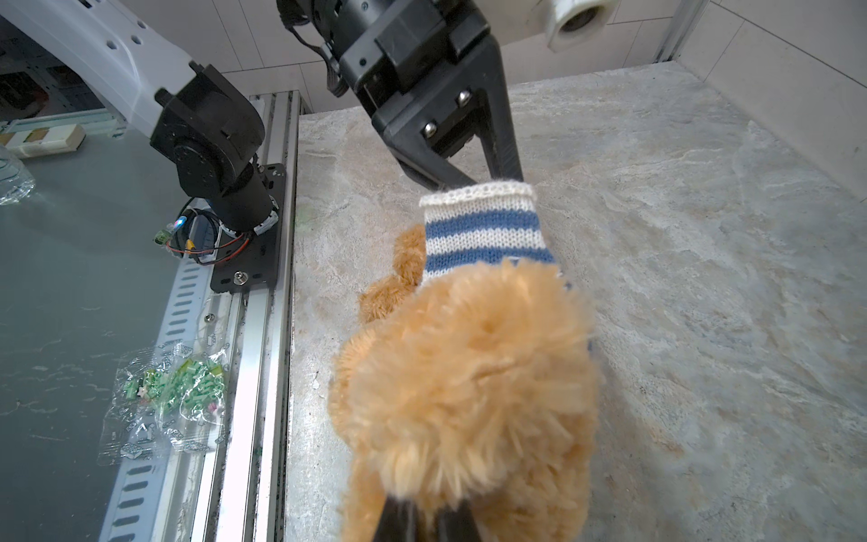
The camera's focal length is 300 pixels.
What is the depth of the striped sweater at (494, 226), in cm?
14.2
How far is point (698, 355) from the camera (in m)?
0.292
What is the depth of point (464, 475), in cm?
7.4
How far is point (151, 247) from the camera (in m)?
0.384
